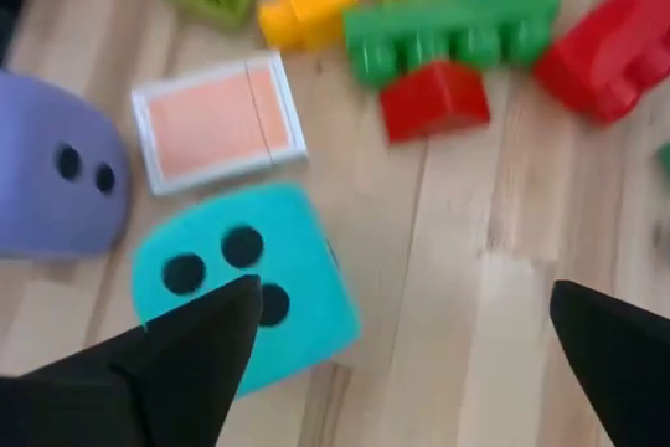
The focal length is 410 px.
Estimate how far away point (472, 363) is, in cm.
23.3
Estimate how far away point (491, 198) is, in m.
0.247
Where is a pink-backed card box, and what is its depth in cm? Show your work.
Pixel: (216, 117)
Edge pixels: (141, 143), (293, 103)
Size in the image = √((293 - 141)² + (143 - 103)²) = 157 px
Actual size ≈ 8.9 cm
Depth = focal length · actual size / size in the image = 410 · 8.9 / 157 = 23.2 cm
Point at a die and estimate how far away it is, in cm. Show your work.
Pixel: (51, 169)
Edge pixels: (51, 86), (51, 257)
Size in the image = 257 - 86 = 171 px
Actual size ≈ 8.1 cm
Depth = focal length · actual size / size in the image = 410 · 8.1 / 171 = 19.4 cm
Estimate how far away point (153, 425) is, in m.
0.064
